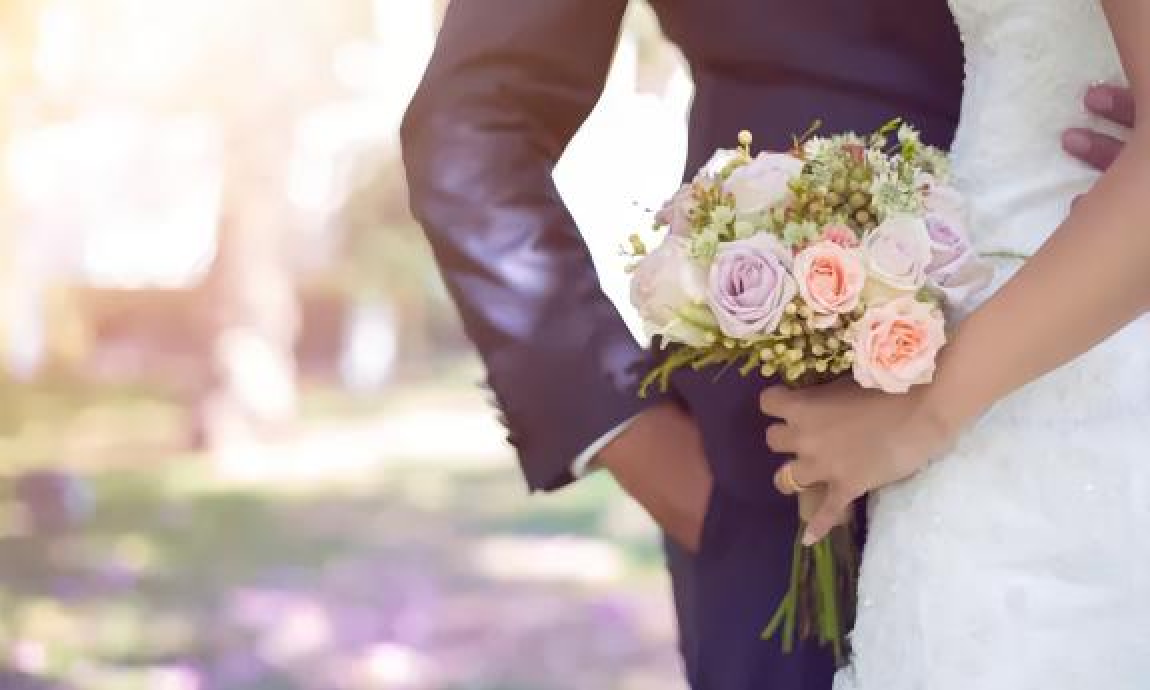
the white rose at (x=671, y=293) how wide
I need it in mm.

around 61 millimetres

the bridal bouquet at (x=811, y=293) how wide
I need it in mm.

around 196 millimetres

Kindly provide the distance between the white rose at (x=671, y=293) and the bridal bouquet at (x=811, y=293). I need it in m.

around 0.101 metres

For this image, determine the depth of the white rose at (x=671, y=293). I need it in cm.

around 155.4 centimetres

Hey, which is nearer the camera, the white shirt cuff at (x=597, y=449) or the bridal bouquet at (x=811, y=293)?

the bridal bouquet

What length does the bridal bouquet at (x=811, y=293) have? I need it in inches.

around 12.1 inches

